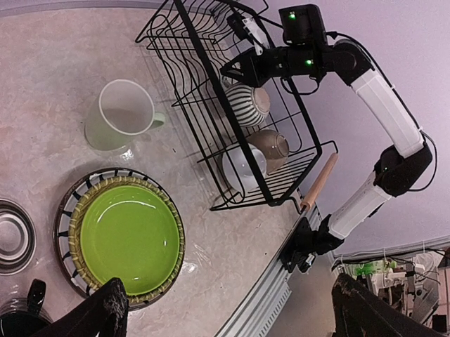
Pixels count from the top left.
> Poking the pale green mug so it moves away from the image's vertical centre line: left or right side? Answer in JSON.
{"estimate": "right"}
> In an image editor, if I drag the pale green mug horizontally until it overlaps the gripper, which direction, right or left, do I drag? Answer in JSON.
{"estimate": "right"}
